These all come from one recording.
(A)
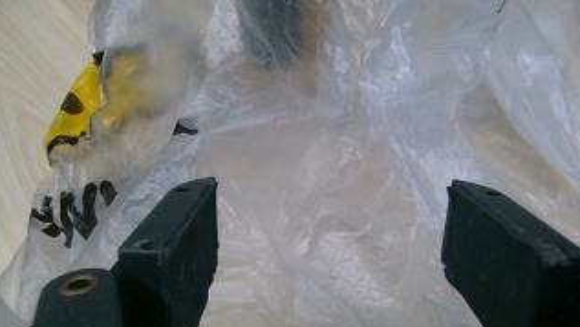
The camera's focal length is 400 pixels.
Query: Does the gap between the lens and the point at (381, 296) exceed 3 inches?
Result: yes
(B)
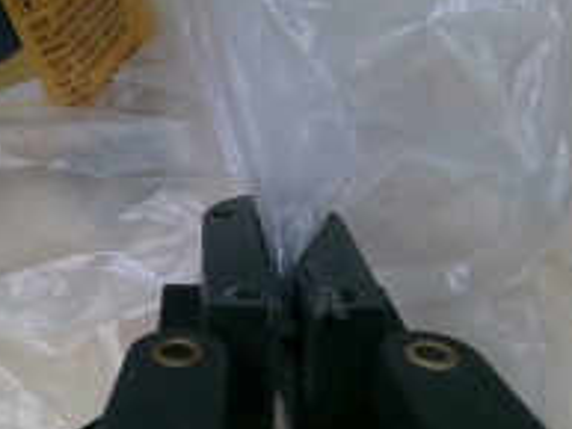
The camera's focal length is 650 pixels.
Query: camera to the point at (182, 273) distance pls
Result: 4.5 inches
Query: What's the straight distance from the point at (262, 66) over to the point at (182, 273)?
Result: 1.5 inches
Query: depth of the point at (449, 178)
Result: 4.6 inches
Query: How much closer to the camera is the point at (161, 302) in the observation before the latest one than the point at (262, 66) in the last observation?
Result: 1.4 inches
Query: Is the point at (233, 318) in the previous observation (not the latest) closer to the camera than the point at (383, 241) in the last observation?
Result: no
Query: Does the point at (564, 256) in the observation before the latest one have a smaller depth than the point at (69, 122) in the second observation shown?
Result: yes
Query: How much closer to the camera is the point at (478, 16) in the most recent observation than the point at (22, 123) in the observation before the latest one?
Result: 4.4 inches
